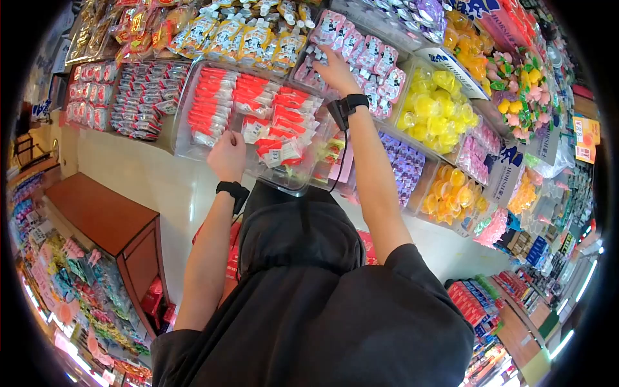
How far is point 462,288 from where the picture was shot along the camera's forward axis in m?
1.930

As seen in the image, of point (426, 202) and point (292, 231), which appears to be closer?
point (292, 231)

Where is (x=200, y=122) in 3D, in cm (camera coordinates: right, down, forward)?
(-28.1, -17.6, 44.5)

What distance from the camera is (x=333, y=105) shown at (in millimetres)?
395

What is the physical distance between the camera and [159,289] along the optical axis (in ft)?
4.761

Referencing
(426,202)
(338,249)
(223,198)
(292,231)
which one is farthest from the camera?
(426,202)

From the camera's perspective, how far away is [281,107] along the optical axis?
468 millimetres

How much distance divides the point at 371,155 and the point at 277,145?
0.257 metres

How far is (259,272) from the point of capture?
36.0 cm

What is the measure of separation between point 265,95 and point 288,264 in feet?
1.296

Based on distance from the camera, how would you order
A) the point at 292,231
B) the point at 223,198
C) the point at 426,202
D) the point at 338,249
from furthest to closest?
the point at 426,202
the point at 292,231
the point at 338,249
the point at 223,198

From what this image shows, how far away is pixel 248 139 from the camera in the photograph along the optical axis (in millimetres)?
521

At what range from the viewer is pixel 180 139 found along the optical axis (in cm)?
44.2

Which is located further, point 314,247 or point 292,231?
point 292,231

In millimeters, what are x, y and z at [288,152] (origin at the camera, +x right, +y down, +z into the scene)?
(-50, -97, 511)

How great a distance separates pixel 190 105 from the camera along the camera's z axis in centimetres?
42.3

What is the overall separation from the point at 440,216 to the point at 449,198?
0.336ft

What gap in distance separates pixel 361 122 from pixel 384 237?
211 mm

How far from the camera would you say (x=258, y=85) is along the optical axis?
425 millimetres

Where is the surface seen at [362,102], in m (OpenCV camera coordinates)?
(0.105, -0.167, 0.344)

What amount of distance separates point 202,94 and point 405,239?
22.28 inches

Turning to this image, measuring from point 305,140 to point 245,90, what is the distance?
207 mm
